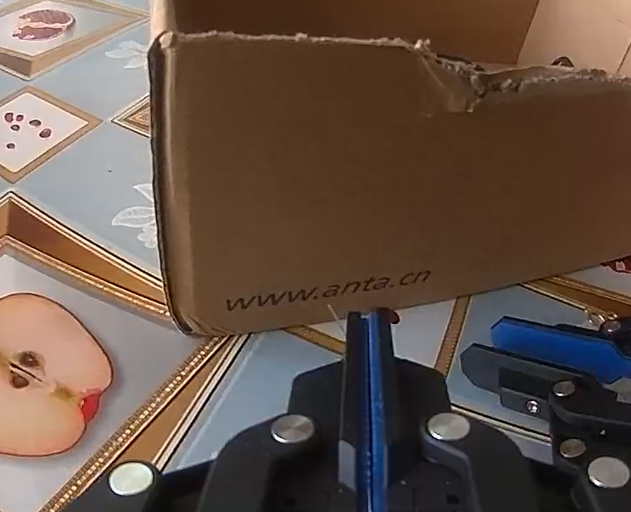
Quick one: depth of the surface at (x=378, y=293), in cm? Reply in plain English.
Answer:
The surface at (x=378, y=293) lies at roughly 18.8cm from the camera.
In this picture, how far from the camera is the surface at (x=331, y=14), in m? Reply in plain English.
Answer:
Measured from the camera, the surface at (x=331, y=14) is 0.311m away.
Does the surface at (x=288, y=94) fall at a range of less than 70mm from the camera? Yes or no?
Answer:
no
